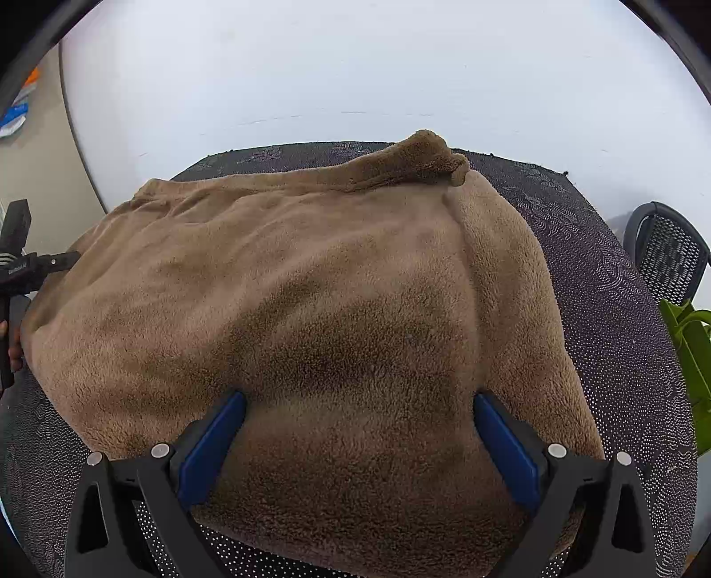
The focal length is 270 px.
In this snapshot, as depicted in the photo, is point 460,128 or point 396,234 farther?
point 460,128

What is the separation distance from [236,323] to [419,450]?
99 millimetres

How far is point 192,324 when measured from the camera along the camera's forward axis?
12.5 cm

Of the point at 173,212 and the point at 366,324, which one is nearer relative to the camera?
the point at 366,324

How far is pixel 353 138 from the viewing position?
471 mm

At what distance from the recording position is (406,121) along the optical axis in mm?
423

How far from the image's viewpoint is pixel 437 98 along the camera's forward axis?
0.372 metres

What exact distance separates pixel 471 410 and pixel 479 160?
1.399ft

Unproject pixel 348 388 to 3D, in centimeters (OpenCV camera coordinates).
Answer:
(-0.4, 3.2, 11.0)

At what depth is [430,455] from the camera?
0.093 metres

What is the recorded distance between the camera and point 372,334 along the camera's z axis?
11.7 cm

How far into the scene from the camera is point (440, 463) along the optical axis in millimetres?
91

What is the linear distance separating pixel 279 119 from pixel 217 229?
1.467ft

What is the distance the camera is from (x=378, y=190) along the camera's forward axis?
215 mm

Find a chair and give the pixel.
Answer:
[670,255]

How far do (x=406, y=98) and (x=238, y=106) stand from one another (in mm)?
363

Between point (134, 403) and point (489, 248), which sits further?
point (489, 248)

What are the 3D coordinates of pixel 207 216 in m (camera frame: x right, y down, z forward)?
(-0.138, -0.087, 0.214)
